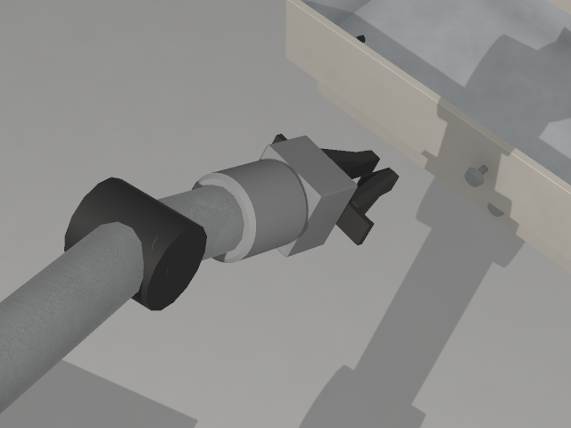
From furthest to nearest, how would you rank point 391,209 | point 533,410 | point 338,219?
point 391,209, point 533,410, point 338,219

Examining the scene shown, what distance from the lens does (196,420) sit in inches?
80.60

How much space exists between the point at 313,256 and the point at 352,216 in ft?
4.23

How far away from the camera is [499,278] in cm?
220.1

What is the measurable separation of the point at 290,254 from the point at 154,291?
14.4 cm

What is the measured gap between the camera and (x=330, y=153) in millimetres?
979

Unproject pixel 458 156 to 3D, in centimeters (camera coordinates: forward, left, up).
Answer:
(193.3, -23.1, 7.7)

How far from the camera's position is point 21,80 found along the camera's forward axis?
2.44 metres

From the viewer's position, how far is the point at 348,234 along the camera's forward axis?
94.3cm

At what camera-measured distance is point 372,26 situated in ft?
7.03

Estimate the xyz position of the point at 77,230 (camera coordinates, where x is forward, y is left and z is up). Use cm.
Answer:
(81.3, 11.8, -0.9)

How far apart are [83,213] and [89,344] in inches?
52.60

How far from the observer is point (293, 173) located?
903mm

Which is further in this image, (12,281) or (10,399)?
(12,281)

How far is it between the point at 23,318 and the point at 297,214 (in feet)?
0.78

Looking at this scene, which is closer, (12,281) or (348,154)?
(348,154)

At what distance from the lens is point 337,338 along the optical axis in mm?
2133

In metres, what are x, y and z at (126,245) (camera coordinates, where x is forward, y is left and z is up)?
(0.790, 0.087, -0.017)

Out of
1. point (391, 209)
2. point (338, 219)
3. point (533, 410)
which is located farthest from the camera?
point (391, 209)

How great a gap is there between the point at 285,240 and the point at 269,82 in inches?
61.55

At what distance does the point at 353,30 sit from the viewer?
7.012ft

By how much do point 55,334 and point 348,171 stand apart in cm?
32.0

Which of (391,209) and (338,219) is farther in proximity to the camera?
(391,209)
